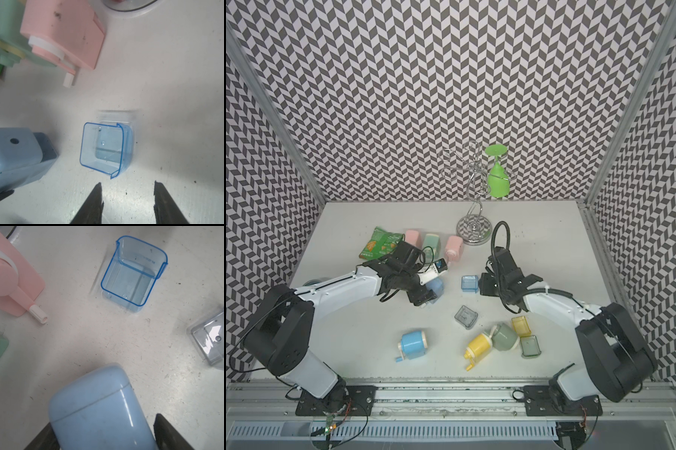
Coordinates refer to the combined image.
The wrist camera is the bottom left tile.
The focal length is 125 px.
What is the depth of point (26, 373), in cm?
15.9
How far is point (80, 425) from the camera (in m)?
0.069
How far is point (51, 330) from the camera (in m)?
0.161
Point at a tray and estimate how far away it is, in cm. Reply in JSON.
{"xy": [131, 278], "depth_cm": 15.8}
